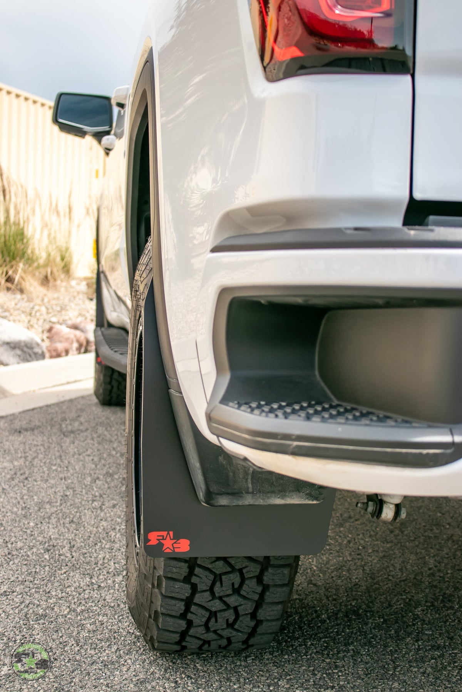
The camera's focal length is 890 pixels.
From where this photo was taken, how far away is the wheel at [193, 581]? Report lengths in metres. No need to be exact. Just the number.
1.76
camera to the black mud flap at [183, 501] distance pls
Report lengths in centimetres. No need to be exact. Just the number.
170
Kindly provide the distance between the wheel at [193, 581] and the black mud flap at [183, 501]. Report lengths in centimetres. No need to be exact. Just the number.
18
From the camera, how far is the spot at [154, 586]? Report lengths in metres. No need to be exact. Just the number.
1.77
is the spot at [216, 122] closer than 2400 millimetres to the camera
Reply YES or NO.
YES.
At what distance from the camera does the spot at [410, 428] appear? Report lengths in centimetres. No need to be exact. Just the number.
130
